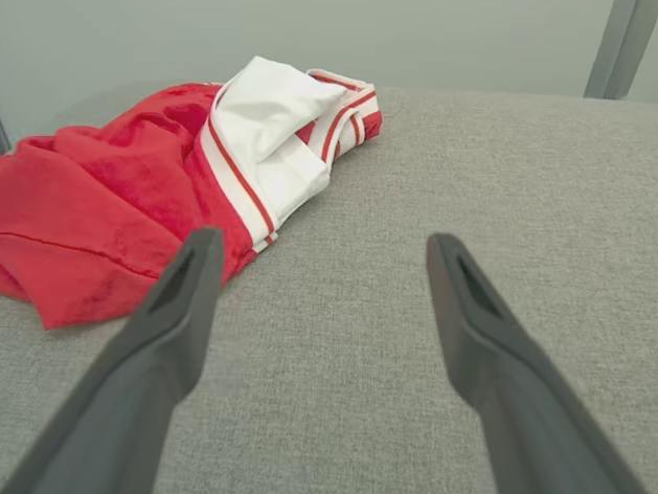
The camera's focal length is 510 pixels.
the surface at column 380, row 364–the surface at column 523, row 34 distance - 59 centimetres
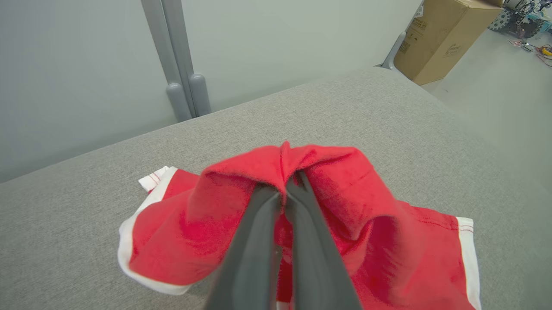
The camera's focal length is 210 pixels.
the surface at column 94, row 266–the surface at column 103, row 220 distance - 4 centimetres
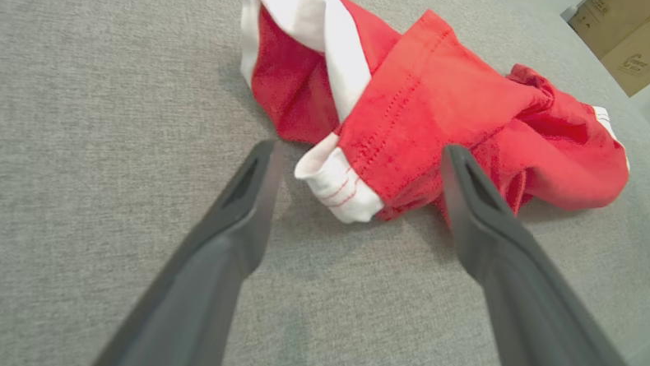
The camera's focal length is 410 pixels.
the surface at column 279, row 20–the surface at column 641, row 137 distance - 46 centimetres
